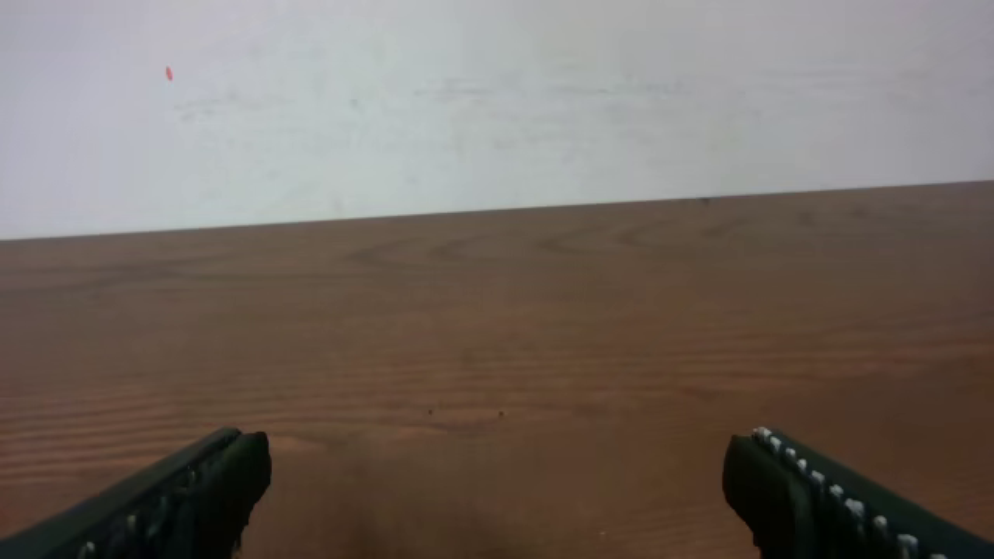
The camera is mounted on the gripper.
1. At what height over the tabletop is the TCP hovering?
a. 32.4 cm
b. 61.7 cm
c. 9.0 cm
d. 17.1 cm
d
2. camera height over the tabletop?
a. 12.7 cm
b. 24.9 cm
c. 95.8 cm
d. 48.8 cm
b
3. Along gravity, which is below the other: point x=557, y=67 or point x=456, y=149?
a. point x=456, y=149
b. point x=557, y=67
a
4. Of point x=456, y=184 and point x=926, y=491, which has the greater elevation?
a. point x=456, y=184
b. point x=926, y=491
a
